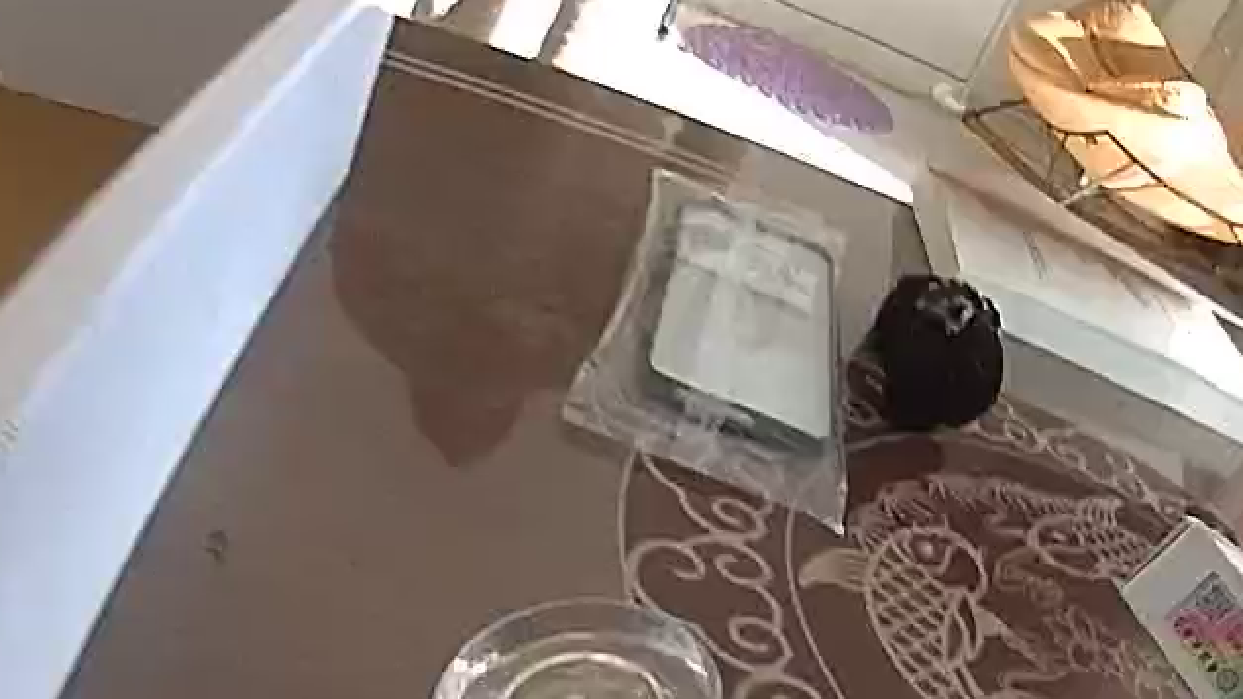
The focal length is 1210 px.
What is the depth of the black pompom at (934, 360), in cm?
47.5
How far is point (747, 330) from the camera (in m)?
0.450
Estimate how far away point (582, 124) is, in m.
0.580
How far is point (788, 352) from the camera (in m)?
0.449
